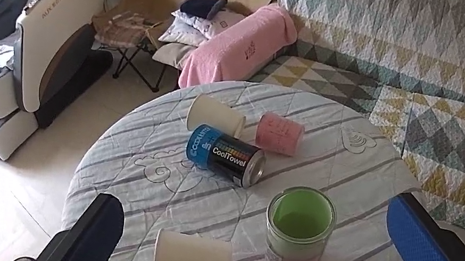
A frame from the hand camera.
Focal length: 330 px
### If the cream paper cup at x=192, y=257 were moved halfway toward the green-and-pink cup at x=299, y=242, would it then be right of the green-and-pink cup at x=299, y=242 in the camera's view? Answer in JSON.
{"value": "no"}

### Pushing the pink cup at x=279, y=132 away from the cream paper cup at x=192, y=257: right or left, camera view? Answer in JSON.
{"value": "right"}

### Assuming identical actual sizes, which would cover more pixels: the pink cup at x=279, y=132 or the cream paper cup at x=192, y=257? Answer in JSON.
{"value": "the cream paper cup"}

